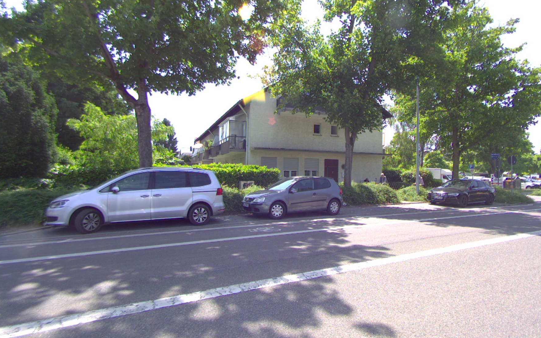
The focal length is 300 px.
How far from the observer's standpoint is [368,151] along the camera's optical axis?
2457 cm

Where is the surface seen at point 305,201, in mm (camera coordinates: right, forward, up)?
(1312, 11229, -1182)

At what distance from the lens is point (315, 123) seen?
26042mm

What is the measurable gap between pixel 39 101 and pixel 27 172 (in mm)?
3020

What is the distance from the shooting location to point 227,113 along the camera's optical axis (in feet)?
92.4

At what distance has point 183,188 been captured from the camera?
908cm

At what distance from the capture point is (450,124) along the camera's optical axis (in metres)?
21.4

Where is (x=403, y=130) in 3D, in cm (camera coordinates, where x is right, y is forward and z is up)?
(1322, 2962, 370)

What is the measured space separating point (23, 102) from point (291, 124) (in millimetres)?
15895

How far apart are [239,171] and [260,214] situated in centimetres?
639

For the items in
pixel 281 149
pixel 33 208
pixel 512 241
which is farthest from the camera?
pixel 281 149

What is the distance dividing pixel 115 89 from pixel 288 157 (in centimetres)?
1404

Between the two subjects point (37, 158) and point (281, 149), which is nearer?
point (37, 158)

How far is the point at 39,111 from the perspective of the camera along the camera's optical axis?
13.3 m

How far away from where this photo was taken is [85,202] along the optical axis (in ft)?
26.0

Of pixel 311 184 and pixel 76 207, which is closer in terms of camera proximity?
pixel 76 207

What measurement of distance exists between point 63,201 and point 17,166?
7217 millimetres

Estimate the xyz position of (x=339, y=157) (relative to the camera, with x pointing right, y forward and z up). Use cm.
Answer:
(569, 2485, 96)

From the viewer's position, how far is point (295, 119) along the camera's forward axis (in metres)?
23.5

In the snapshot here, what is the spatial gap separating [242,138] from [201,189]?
46.1 feet

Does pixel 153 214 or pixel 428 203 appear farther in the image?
pixel 428 203

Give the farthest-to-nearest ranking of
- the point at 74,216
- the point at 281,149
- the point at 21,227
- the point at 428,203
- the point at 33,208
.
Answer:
the point at 281,149 > the point at 428,203 > the point at 33,208 > the point at 21,227 > the point at 74,216

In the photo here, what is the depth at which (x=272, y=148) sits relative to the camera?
22180 millimetres
